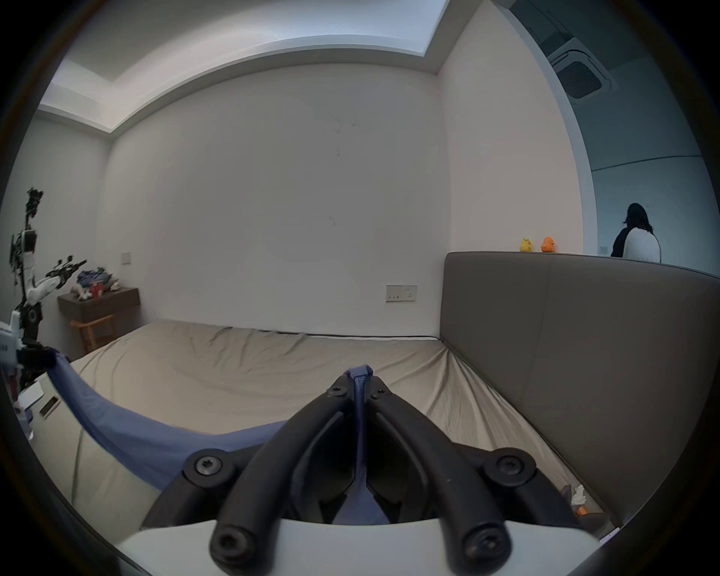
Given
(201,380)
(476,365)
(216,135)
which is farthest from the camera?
(216,135)

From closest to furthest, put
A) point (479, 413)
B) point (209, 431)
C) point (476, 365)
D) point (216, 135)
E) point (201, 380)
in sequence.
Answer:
1. point (209, 431)
2. point (479, 413)
3. point (201, 380)
4. point (476, 365)
5. point (216, 135)

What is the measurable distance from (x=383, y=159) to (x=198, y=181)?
118.1 cm

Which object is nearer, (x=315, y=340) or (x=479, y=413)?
(x=479, y=413)

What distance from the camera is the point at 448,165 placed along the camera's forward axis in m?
1.054

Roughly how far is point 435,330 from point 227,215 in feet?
4.673

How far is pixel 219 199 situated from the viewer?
3.409ft

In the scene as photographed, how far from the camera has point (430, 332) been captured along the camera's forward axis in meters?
1.204

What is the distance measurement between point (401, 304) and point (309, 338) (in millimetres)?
538

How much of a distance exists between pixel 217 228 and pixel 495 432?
5.215ft

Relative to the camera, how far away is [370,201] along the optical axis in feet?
3.550

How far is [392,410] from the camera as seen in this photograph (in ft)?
0.244

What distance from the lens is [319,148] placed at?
1.021 meters

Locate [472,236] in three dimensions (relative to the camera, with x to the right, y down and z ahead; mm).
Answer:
(535, -250, 907)

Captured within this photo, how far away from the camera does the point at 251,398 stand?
57.8cm

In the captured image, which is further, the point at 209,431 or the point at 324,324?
the point at 324,324

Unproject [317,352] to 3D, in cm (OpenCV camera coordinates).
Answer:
(-20.0, 29.9, 94.9)

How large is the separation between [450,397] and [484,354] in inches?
8.77

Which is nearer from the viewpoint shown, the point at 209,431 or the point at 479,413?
the point at 209,431

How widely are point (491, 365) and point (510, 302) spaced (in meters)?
0.249

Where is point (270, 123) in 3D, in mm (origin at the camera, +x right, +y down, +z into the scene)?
(-552, -1015, 972)

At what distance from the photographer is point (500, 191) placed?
668 mm

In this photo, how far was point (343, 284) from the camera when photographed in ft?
3.765
